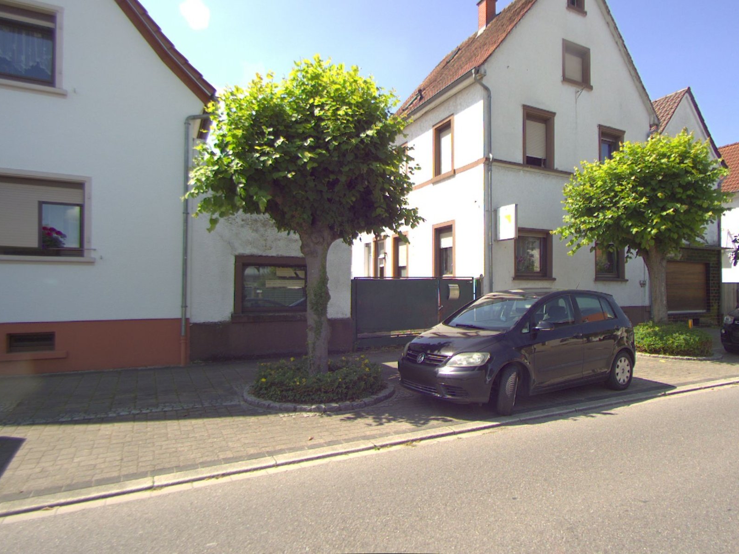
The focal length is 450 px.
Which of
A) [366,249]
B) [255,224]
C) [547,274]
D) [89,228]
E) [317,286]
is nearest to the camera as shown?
[317,286]

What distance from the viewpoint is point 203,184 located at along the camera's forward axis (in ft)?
20.6

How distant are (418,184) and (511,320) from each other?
10.2 m

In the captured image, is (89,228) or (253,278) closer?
(89,228)

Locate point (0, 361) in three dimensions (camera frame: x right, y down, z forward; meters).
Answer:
(-6.20, 1.37, 7.97)

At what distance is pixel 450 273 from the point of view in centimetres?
1383

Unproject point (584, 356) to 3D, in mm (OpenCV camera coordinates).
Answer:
(3156, 1116, 6503)

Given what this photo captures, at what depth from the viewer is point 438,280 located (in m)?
12.1

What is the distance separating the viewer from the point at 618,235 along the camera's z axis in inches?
462

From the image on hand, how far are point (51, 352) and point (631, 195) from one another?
12102 millimetres

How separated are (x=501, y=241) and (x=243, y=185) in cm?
868

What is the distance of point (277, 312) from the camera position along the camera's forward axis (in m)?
9.98

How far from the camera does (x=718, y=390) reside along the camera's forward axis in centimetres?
673

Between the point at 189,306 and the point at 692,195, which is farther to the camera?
the point at 692,195

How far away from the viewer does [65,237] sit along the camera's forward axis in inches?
347

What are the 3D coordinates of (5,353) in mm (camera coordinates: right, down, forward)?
(-6100, 1241, 7950)

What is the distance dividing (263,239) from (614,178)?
26.6 feet

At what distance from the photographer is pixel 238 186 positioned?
652 centimetres

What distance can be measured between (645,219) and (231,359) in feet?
31.1

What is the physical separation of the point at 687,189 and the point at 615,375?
18.8 feet

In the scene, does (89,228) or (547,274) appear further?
(547,274)

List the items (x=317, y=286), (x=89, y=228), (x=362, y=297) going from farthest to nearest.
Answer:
(x=362, y=297)
(x=89, y=228)
(x=317, y=286)

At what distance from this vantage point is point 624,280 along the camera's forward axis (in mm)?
15318
